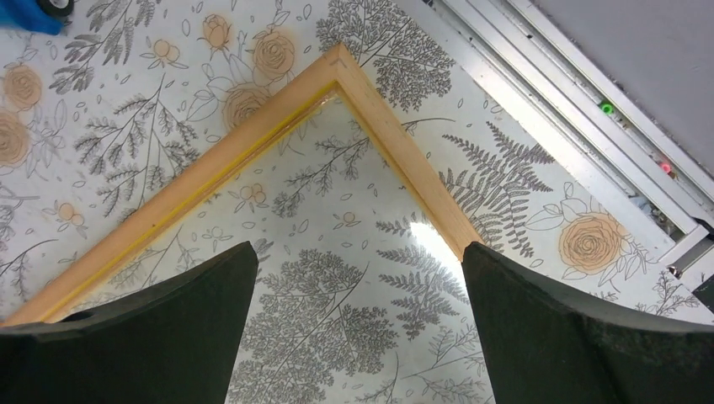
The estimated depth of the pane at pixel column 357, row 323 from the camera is 0.261 meters.
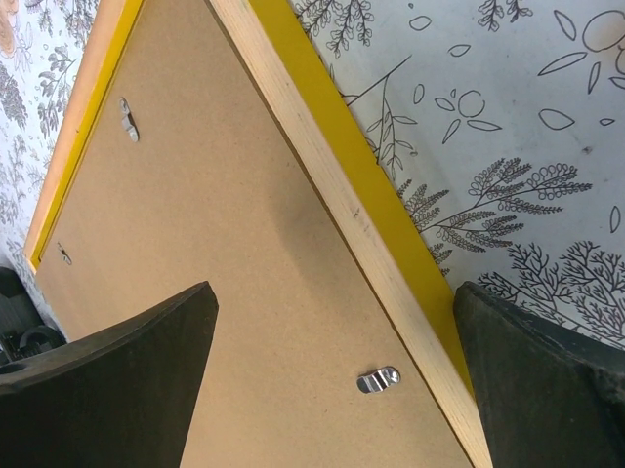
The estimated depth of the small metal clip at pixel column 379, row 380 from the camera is 0.170 meters.
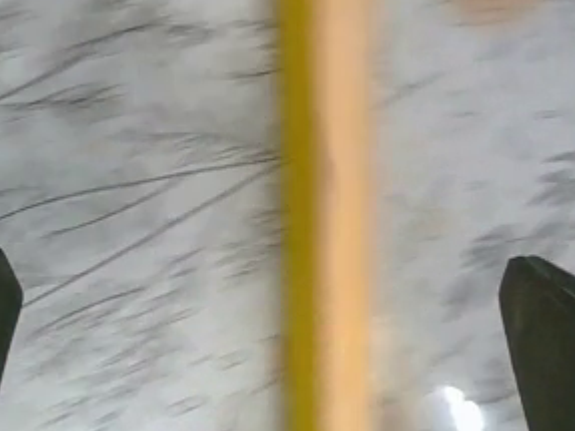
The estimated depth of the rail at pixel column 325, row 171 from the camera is 0.195 meters.
